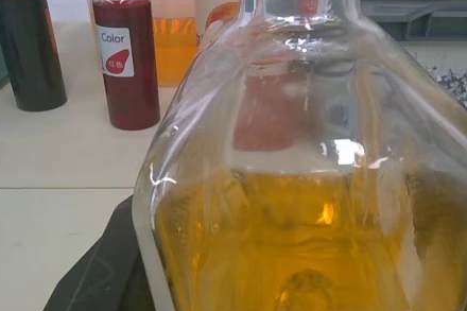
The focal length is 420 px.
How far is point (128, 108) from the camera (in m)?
0.302
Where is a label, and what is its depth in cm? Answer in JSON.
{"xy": [114, 38], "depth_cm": 28.2}
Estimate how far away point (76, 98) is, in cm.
35.5
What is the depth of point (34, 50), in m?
0.313
